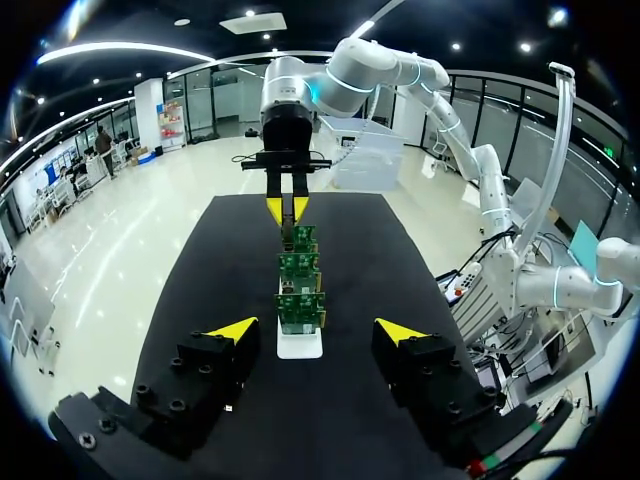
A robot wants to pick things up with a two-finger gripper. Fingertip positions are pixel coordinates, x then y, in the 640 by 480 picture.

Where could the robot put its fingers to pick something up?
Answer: [[268, 303], [331, 299]]

